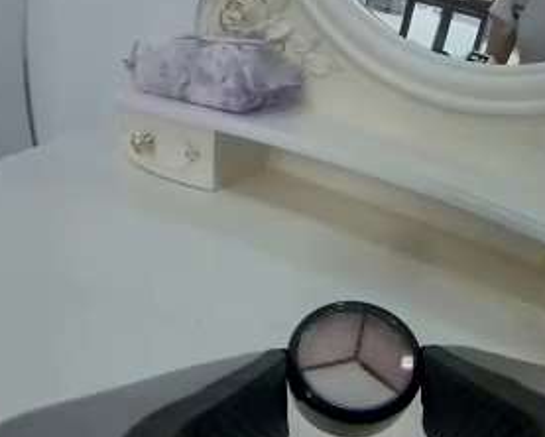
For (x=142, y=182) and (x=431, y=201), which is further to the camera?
(x=142, y=182)

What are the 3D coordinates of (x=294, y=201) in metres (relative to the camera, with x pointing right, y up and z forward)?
(0.024, 0.019, 0.333)

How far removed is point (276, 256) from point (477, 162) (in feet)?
0.739

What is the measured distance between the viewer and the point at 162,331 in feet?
0.613

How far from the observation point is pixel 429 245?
0.280 m

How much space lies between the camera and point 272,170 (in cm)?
39.3

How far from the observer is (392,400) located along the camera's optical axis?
0.079 m

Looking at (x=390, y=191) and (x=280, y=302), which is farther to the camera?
(x=390, y=191)

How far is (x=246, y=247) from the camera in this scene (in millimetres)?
263

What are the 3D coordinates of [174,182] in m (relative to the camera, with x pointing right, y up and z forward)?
(-0.113, 0.041, 0.345)

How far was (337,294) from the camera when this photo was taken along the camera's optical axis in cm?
22.1

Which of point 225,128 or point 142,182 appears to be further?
point 142,182

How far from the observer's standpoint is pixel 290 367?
9.5 centimetres

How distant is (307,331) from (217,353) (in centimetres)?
9.8

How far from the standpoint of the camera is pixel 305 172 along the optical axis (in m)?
0.376

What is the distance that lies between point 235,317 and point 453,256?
221 mm

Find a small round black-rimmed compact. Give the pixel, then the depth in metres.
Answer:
(355, 367), 0.091 metres

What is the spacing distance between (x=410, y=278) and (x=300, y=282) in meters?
0.098
